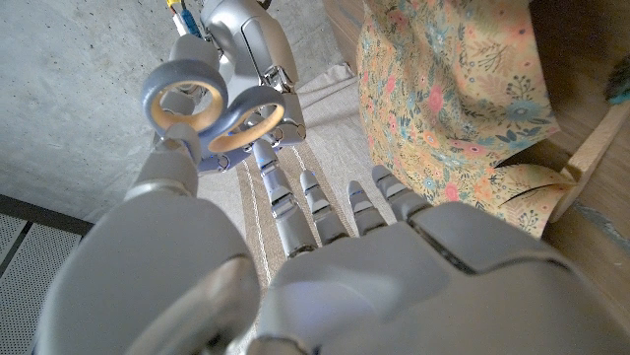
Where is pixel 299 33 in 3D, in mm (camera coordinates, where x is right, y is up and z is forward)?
(-40, 535, 855)

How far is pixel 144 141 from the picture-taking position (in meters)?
0.976

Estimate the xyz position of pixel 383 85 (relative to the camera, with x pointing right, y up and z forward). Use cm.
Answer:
(11.4, 13.8, 33.9)

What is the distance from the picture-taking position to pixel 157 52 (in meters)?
0.775

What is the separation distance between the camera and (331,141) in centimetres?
76.4

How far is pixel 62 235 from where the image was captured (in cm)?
105.1

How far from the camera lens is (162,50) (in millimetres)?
775

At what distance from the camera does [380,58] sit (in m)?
0.352

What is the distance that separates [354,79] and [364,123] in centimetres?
45.7

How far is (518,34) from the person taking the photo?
11.7 cm

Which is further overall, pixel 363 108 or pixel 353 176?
pixel 353 176

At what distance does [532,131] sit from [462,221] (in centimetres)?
15.1

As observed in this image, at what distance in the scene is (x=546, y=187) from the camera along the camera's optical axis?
179 mm

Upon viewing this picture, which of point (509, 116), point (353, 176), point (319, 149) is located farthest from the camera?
point (319, 149)

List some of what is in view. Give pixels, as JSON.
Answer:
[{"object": "scissors", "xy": [219, 112]}]

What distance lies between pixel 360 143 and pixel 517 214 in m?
0.529

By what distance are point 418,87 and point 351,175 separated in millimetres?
438

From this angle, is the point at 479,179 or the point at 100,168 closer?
the point at 479,179
